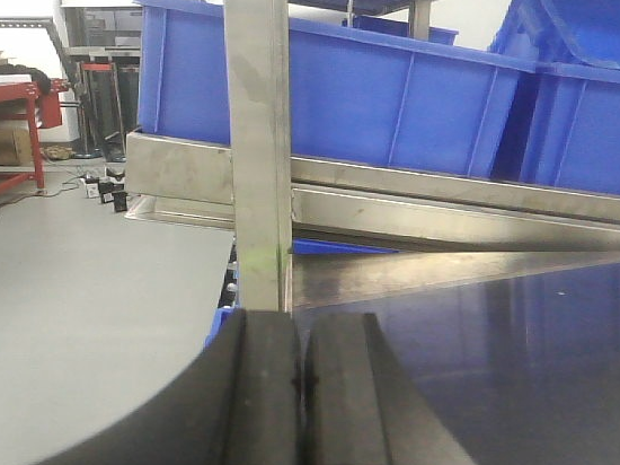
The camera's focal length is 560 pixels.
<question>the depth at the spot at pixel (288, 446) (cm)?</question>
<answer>7.7</answer>
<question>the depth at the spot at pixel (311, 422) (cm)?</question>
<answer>8.4</answer>
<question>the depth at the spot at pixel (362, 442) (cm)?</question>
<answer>7.6</answer>
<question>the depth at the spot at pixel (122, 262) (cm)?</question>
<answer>248.2</answer>
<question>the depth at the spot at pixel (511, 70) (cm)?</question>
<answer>65.3</answer>
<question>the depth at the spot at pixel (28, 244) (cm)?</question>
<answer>270.0</answer>
